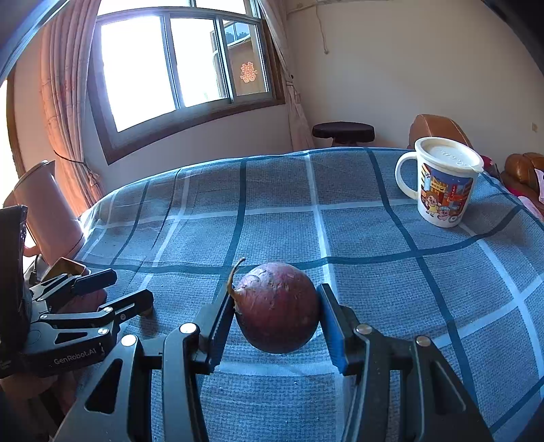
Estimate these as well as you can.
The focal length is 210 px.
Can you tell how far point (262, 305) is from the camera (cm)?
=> 9.1 cm
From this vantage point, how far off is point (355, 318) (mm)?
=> 83 mm
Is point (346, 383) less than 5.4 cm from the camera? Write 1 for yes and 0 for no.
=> 0
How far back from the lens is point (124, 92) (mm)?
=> 801 mm
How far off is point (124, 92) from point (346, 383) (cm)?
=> 152.9 cm
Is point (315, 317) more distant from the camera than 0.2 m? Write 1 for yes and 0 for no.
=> 0
